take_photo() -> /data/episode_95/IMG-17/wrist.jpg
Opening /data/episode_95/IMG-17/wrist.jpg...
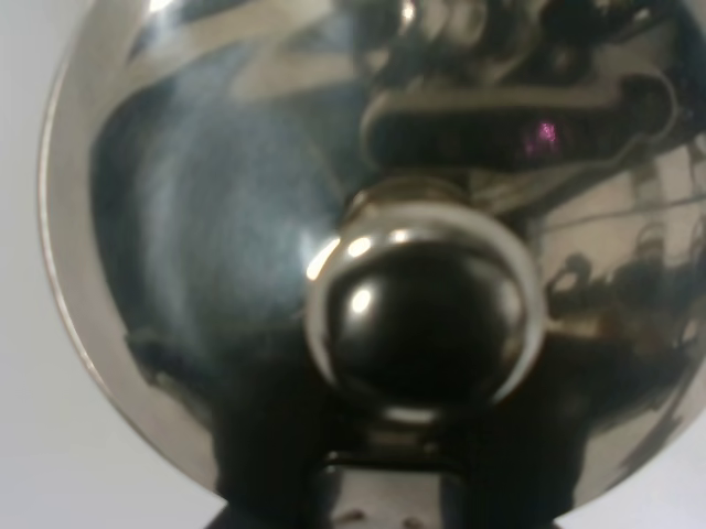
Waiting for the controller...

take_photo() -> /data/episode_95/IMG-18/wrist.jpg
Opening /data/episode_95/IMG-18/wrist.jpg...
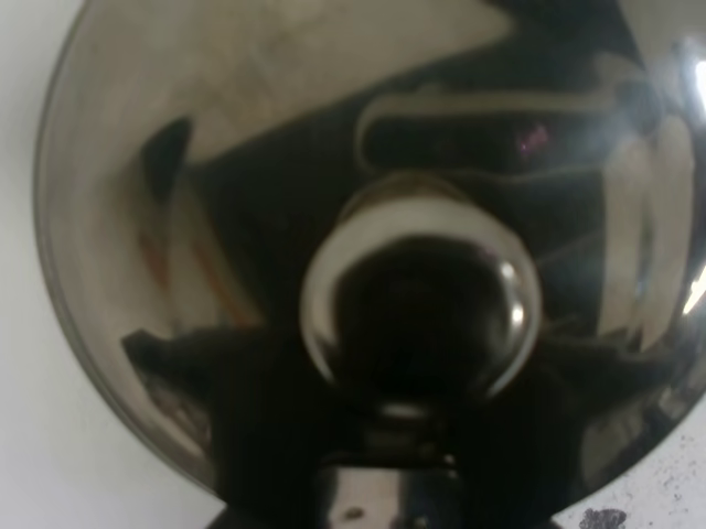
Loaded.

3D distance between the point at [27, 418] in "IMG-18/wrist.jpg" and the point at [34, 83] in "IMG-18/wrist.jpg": 9 cm
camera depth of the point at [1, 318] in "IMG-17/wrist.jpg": 38 cm
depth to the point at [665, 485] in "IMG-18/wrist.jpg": 18 cm
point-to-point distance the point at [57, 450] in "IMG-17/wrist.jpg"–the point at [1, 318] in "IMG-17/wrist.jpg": 8 cm
